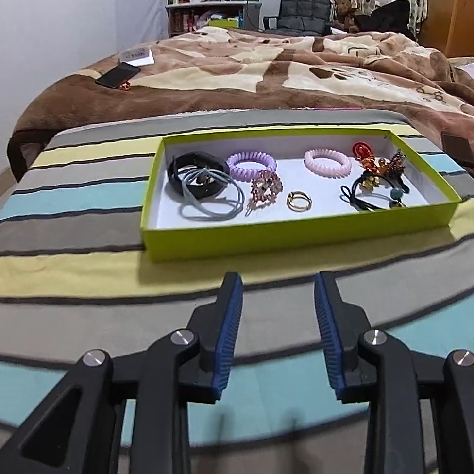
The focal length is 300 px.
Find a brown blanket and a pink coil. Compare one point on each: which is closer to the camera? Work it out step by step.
Brown blanket: pixel (330, 74), depth ≈ 85.0 cm
Pink coil: pixel (328, 162), depth ≈ 33.9 cm
Compare the depths: 33.9 < 85.0
Closer: pink coil
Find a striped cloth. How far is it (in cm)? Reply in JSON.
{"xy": [87, 239], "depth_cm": 21.9}
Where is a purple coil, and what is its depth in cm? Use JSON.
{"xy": [251, 164], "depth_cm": 32.5}
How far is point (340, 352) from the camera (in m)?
0.073
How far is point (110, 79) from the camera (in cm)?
71.6
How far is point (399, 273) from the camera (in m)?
0.217
